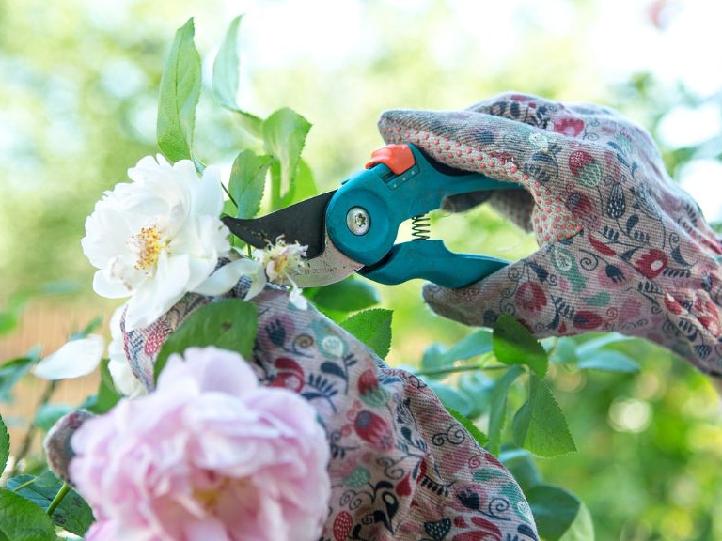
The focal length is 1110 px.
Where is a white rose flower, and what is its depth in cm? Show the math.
Position in the image: (159, 238)
Edge pixels: (126, 329), (192, 162)
Span in pixels = √((192 - 126)² + (329 - 162)²) = 180 px
Real span ≈ 7.0 cm
Depth = focal length × real span / span in pixels = 1110 × 7.0 / 180 = 43.2 cm
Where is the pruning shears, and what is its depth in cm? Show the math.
Position in the image: (375, 223)
Edge pixels: (231, 231), (520, 188)
Span in pixels = √((520 - 231)² + (231 - 188)²) = 292 px
Real span ≈ 13.4 cm
Depth = focal length × real span / span in pixels = 1110 × 13.4 / 292 = 50.9 cm
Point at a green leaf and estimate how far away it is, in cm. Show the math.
Position in the image: (180, 97)
Edge pixels: (173, 160), (191, 17)
Span in pixels = √((191 - 173)² + (160 - 17)²) = 144 px
Real span ≈ 6.1 cm
Depth = focal length × real span / span in pixels = 1110 × 6.1 / 144 = 47.0 cm
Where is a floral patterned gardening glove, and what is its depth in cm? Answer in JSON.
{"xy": [602, 238], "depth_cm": 53.4}
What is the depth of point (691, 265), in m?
0.551
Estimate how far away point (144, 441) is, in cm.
35.3
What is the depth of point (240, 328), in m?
0.403
